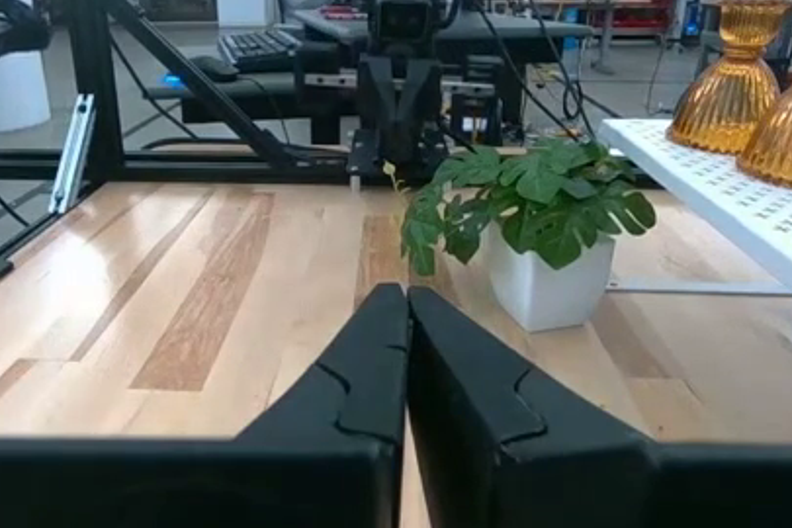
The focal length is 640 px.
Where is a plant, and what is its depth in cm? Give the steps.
Location: (560, 196)
Edges: (407, 210), (646, 200)
Size in pixels = sqrt((646 - 407)^2 + (210 - 200)^2) = 239 px
True size ≈ 15.7 cm
Distance from the camera = focal length * true size / size in pixels = 640 * 15.7 / 239 = 42.0 cm
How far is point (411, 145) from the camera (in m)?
0.734
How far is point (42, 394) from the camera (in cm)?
38.9
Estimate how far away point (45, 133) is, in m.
4.079
